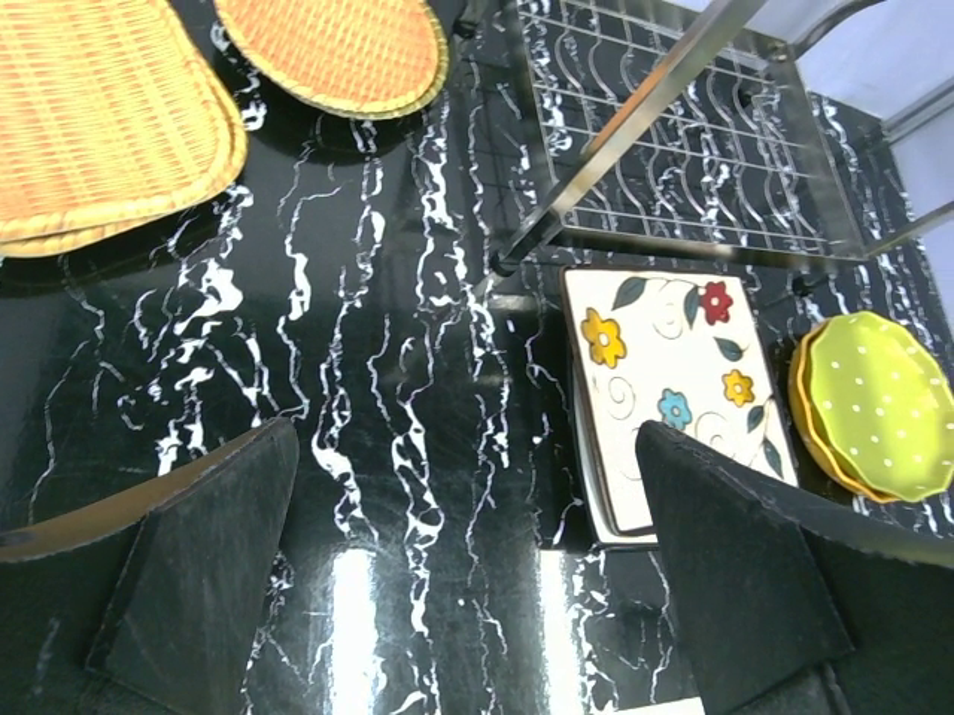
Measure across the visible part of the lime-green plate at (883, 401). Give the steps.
Actual size ≈ 19.2 cm
Opposite edges: (850, 315), (921, 498)
Size in pixels = √((921 − 850)² + (498 − 315)²) = 196 px
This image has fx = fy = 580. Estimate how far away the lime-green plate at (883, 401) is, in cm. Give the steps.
Distance from the camera = focal length × actual size ÷ size in pixels = 580 × 19.2 ÷ 196 = 56.8 cm
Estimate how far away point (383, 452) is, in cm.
40.5
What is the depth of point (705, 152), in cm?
65.6
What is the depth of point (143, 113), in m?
0.385
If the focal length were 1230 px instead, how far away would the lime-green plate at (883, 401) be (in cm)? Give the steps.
Distance from the camera = focal length × actual size ÷ size in pixels = 1230 × 19.2 ÷ 196 = 120.5 cm
